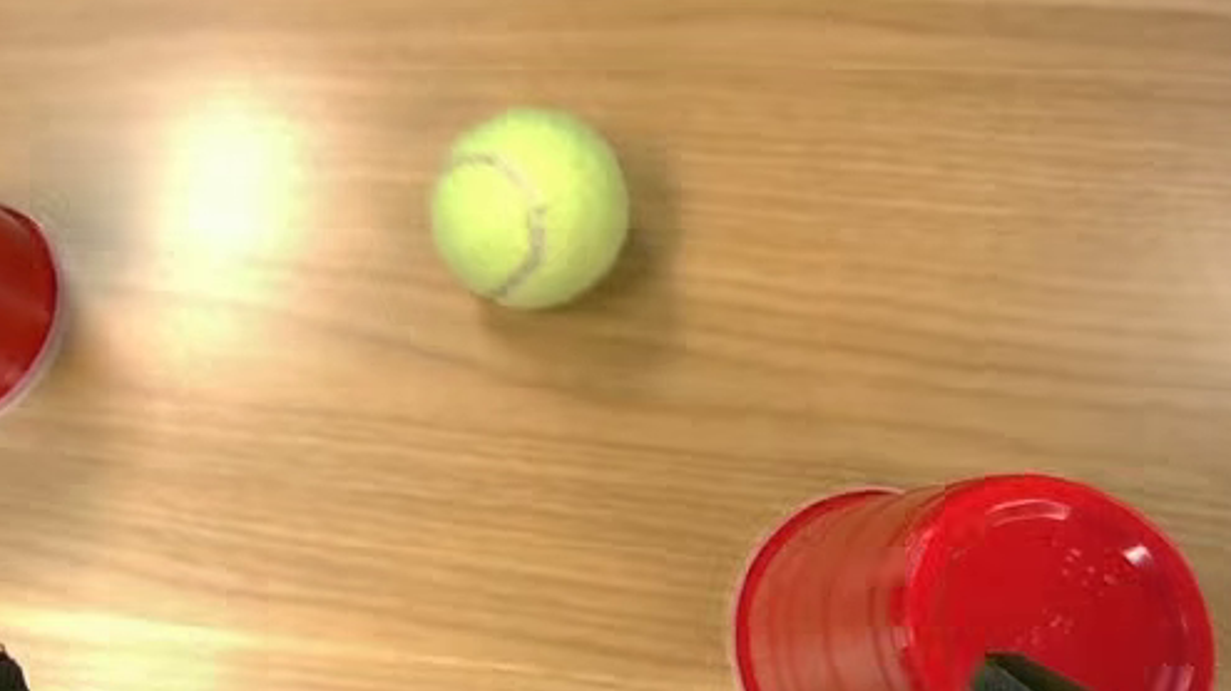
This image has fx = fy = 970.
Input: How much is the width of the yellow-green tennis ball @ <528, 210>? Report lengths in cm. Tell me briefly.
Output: The breadth of the yellow-green tennis ball @ <528, 210> is about 6.4 centimeters.
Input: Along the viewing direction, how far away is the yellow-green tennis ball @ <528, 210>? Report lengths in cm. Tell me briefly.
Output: The range from the camera to the yellow-green tennis ball @ <528, 210> is 29.1 centimeters.
